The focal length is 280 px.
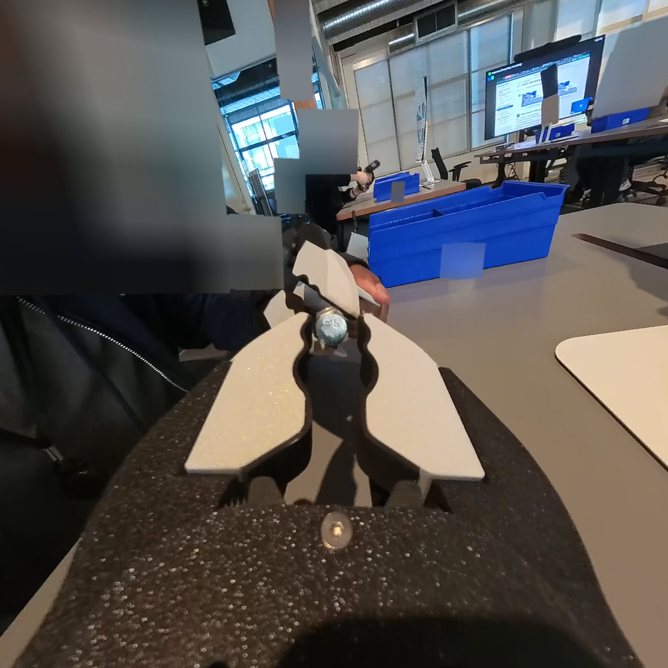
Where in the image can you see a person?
(325, 202)

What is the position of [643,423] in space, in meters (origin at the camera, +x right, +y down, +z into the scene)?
(0.202, 0.059, 0.183)

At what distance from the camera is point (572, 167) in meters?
2.73

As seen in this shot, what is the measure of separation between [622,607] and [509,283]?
0.36 m

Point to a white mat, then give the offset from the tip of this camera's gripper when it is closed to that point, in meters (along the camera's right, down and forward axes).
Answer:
(621, 376), offset (0.223, 0.041, 0.074)

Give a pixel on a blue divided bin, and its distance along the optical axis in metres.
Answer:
(462, 224), 0.423 metres

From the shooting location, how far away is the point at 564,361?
0.25m

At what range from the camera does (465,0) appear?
4220 mm

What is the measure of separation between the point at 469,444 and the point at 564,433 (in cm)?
18.0

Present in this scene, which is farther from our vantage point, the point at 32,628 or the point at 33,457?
the point at 33,457

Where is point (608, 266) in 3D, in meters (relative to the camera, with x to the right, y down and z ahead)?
(0.368, -0.090, 0.376)

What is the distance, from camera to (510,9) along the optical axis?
454.4 cm

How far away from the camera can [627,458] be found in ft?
0.56

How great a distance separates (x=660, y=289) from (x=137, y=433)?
583 millimetres

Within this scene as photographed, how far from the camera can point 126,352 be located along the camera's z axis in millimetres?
303

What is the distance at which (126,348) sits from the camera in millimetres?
289

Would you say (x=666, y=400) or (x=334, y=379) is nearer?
(x=666, y=400)

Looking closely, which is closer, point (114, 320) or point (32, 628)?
point (32, 628)

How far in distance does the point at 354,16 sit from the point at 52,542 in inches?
213.63

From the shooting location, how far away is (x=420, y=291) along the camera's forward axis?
1.493 ft

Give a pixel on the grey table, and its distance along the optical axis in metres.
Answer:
(506, 343), 0.291 metres
